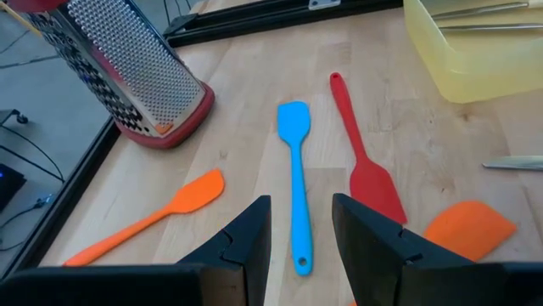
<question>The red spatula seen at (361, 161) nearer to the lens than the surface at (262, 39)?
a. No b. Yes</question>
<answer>b. Yes</answer>
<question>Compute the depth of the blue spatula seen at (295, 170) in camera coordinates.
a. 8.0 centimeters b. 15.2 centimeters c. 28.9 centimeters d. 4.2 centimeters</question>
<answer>c. 28.9 centimeters</answer>
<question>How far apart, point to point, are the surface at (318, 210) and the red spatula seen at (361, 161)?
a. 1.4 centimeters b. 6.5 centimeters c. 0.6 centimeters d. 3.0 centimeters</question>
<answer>b. 6.5 centimeters</answer>
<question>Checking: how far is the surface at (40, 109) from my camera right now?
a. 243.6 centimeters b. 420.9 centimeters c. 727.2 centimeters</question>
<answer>a. 243.6 centimeters</answer>
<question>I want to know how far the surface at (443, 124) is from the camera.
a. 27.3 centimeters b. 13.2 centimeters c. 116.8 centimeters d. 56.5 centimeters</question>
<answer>a. 27.3 centimeters</answer>
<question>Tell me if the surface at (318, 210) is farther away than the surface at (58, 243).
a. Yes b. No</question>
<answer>b. No</answer>
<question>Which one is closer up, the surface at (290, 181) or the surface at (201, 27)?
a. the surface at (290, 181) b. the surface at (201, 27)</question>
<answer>a. the surface at (290, 181)</answer>
